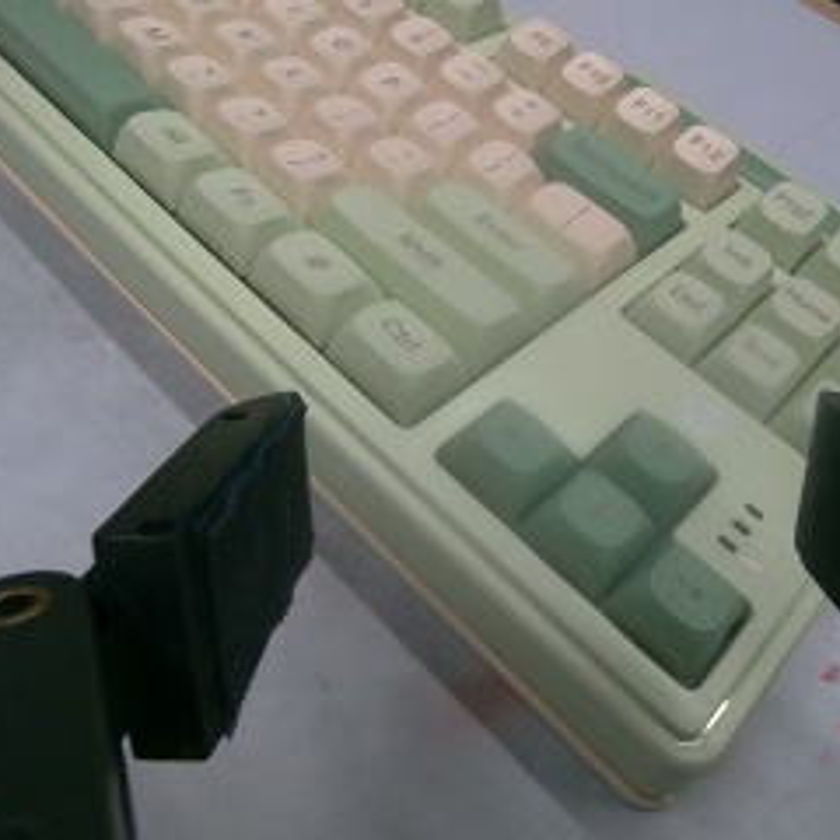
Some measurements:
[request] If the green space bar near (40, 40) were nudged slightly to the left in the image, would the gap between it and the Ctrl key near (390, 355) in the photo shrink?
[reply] no
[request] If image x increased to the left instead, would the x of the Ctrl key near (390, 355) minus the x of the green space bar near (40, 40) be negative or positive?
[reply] negative
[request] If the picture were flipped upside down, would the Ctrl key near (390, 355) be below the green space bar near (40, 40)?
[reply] no
